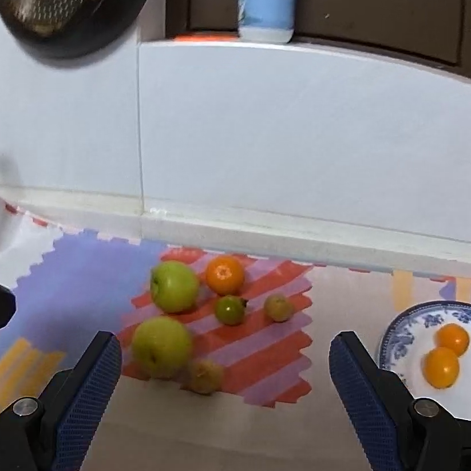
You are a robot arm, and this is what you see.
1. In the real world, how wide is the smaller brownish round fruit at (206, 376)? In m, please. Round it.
0.03 m
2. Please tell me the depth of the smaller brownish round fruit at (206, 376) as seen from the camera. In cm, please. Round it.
25 cm
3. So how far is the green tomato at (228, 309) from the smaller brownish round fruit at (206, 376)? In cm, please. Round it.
8 cm
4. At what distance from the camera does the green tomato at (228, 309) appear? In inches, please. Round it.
13 in
